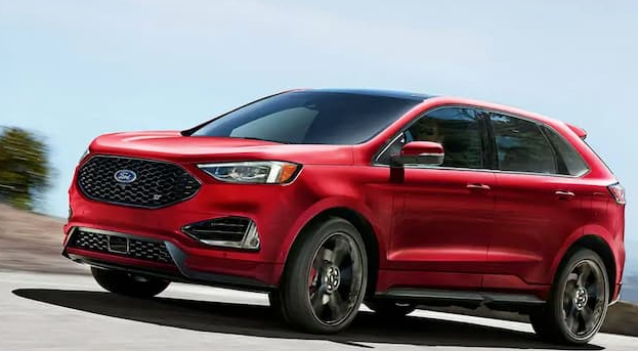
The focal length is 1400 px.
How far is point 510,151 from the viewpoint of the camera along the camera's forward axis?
10781mm

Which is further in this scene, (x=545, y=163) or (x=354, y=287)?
(x=545, y=163)

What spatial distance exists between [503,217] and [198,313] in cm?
240

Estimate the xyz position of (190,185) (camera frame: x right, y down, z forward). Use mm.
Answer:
(-809, 65, 8883)

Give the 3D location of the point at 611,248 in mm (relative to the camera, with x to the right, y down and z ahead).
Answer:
(2428, 603, 11633)

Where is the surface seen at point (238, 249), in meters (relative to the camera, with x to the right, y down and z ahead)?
(-0.51, 0.46, 8.83)

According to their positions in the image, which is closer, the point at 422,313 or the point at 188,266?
the point at 188,266

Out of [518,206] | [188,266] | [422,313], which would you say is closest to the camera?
[188,266]

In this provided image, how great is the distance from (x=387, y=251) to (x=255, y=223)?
1.17 m

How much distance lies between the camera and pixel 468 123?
10.6 m

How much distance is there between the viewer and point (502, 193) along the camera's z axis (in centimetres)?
1048

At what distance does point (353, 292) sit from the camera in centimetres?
938

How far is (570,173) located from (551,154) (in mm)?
253

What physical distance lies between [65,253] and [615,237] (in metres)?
4.75

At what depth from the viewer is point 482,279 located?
1042cm

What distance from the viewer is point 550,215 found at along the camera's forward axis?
10928 mm

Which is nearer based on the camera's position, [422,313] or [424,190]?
[424,190]

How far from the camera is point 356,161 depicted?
370 inches

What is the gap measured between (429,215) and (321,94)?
4.40 ft

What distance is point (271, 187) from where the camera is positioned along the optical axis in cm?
886

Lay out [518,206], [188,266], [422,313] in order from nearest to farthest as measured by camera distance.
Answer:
[188,266] < [518,206] < [422,313]

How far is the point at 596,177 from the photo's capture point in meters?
11.6

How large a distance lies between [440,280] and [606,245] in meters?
2.16
